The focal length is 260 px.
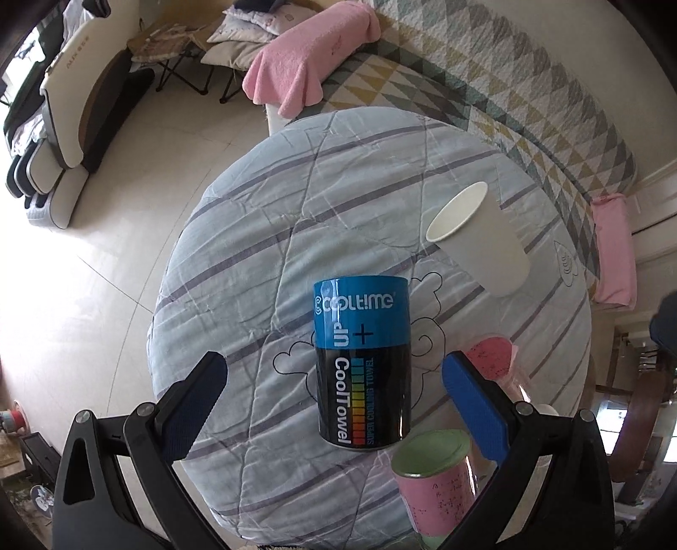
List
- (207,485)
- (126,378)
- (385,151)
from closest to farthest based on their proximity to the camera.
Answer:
(207,485), (385,151), (126,378)

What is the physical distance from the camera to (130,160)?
0.910 meters

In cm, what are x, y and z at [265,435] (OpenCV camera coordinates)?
(-5.3, 12.3, 17.4)

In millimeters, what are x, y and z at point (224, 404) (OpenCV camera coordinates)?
(-85, 98, 175)

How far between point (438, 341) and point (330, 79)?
33.13 inches

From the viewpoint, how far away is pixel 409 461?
15.9 centimetres

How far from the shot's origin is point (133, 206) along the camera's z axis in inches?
34.59

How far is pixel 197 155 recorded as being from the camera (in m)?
0.960

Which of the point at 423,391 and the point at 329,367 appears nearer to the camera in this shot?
the point at 329,367

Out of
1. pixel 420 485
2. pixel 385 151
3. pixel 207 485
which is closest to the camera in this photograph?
pixel 420 485

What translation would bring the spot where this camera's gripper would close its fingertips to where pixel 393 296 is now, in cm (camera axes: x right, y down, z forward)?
(3.6, -2.4, 1.9)

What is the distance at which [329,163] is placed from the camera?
0.225 metres

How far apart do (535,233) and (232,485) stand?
1.395ft

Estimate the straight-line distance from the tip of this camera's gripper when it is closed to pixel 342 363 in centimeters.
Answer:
1.9

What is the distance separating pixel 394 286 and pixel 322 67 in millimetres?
722

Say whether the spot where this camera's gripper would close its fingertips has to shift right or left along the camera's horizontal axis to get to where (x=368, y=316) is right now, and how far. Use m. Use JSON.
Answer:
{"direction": "right", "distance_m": 0.020}

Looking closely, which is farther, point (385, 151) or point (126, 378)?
point (126, 378)

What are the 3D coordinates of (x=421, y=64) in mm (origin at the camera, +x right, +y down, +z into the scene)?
(360, -869, 749)

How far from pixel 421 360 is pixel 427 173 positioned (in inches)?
7.18

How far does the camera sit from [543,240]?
0.254 meters

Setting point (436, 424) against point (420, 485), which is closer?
point (420, 485)

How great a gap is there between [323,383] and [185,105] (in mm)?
1520

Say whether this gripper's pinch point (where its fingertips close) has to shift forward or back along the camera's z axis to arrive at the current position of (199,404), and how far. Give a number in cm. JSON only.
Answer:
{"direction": "back", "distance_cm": 5.0}

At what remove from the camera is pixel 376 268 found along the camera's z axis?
0.699ft

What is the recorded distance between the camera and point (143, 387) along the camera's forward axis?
0.746 m

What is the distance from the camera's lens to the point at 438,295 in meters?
0.218

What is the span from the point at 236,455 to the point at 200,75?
171.4 centimetres
